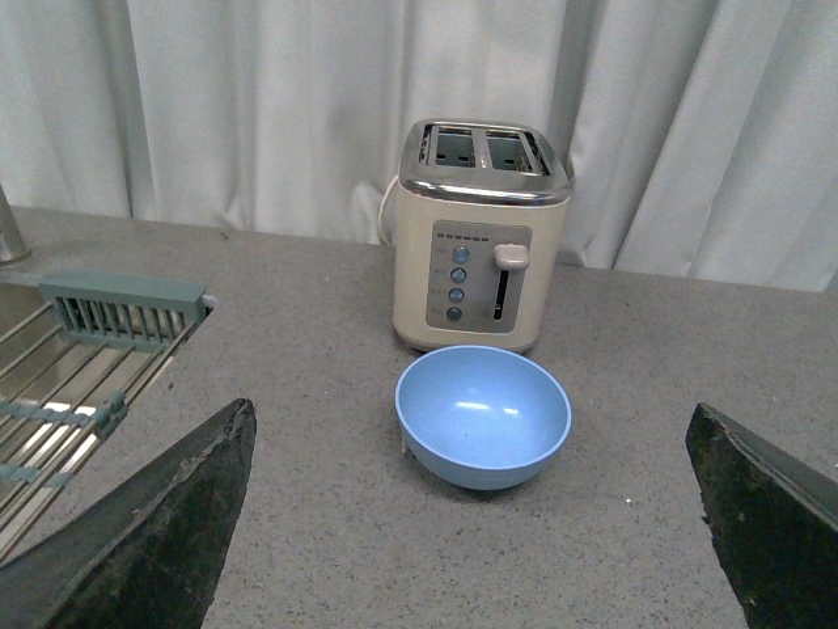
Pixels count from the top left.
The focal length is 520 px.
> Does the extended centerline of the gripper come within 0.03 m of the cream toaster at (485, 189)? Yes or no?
No
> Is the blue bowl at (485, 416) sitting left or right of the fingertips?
right
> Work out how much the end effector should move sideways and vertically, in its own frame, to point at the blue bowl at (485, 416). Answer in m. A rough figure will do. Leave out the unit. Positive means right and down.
(0.05, 0.23)
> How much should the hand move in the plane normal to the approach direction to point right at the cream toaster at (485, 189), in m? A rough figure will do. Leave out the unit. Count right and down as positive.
(0.05, 0.05)
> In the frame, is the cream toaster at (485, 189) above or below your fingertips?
Above
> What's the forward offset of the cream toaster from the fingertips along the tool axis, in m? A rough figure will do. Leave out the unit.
0.35
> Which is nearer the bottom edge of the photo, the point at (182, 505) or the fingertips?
The point at (182, 505)
